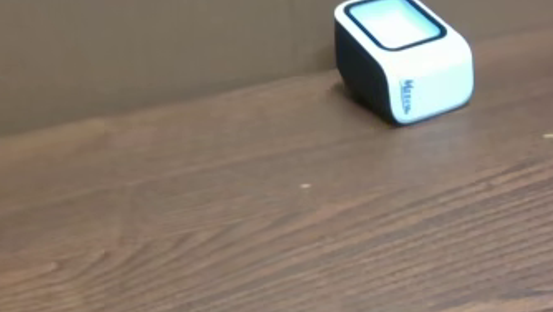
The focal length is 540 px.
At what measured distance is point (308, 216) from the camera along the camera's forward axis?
1.327ft

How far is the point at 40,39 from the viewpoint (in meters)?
0.561

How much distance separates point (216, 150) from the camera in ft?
1.661

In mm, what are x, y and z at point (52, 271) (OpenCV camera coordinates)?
(-164, 84, 374)

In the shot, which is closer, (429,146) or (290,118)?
(429,146)

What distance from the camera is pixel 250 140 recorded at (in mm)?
516

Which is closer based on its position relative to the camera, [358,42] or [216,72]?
[358,42]

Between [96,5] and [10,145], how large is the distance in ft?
0.588

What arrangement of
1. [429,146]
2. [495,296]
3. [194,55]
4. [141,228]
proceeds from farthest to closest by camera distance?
[194,55]
[429,146]
[141,228]
[495,296]

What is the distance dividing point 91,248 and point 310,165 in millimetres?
193

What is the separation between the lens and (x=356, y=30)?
0.511 metres

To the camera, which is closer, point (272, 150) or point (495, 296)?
point (495, 296)

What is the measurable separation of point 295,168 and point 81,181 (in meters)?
0.196

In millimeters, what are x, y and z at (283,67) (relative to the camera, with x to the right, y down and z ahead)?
(7, -104, 638)

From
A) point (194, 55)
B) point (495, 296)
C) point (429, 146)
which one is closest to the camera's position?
point (495, 296)

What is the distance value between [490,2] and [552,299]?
1.429 ft

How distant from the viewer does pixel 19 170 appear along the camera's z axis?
0.512 meters

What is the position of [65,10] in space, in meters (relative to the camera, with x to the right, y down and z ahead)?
(-0.226, -0.155, 0.553)

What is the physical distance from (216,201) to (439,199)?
16.9 centimetres

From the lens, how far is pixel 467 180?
0.427m

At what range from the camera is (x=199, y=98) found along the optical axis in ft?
2.024

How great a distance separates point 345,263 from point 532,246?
0.386 ft

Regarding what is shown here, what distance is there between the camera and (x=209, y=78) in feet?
2.049
